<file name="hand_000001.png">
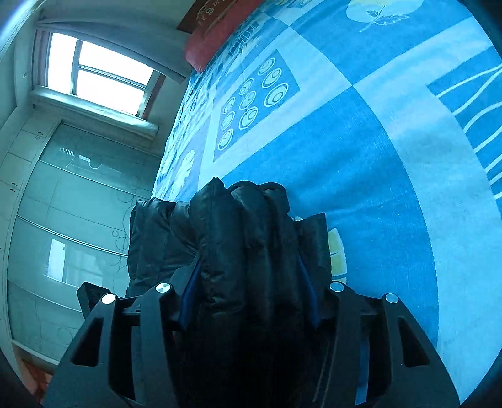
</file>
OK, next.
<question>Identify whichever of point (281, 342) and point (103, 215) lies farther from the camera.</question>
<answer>point (103, 215)</answer>
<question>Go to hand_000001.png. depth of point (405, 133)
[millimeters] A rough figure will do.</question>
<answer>~74 mm</answer>
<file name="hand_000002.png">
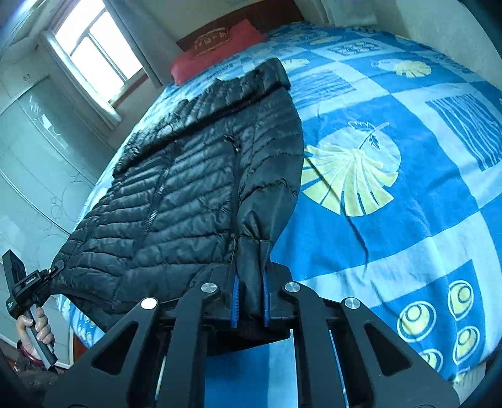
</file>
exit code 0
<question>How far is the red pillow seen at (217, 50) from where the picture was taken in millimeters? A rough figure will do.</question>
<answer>~1095 mm</answer>
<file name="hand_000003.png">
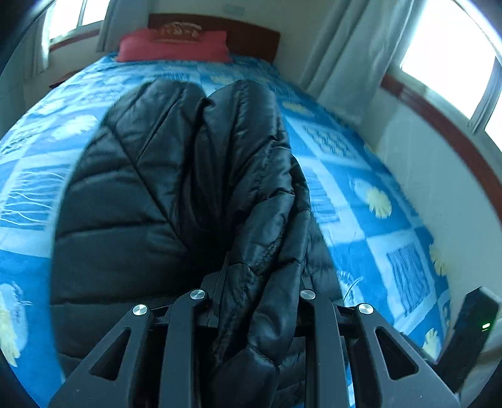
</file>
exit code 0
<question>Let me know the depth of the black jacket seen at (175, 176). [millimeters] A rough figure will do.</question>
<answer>~152 mm</answer>
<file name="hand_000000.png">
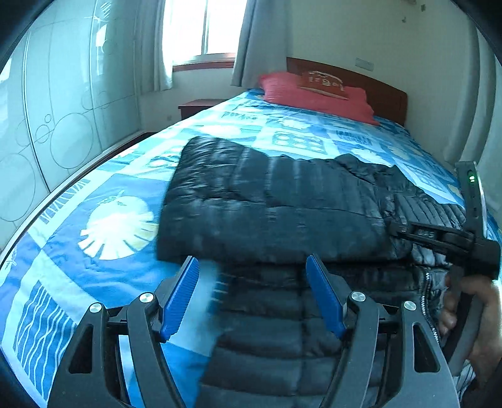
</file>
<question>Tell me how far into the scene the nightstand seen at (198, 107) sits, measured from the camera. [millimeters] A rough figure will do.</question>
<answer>~1417 mm</answer>
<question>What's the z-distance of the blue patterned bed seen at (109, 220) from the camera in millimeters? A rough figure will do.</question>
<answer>~228 mm</answer>
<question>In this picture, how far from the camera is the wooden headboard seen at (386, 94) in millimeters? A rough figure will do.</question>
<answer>~1155 mm</answer>
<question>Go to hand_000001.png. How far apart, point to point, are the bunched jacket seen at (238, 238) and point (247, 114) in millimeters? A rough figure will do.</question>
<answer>~189 mm</answer>
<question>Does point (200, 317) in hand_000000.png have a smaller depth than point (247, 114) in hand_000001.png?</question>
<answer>yep</answer>
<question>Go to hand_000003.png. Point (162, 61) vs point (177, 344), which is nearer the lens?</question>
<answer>point (177, 344)</answer>
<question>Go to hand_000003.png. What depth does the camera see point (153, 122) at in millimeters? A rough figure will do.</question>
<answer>~154 mm</answer>
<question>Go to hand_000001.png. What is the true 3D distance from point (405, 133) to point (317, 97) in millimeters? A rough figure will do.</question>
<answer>~84 mm</answer>
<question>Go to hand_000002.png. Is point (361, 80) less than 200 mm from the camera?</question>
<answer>nope</answer>
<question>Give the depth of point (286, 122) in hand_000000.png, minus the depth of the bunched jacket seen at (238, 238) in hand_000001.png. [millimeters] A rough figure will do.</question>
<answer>618 mm</answer>
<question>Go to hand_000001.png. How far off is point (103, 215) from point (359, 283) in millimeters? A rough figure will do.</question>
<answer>~2286 mm</answer>
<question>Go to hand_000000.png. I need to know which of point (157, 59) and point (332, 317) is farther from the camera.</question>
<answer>point (157, 59)</answer>
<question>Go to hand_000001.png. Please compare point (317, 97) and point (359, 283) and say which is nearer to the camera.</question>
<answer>point (359, 283)</answer>
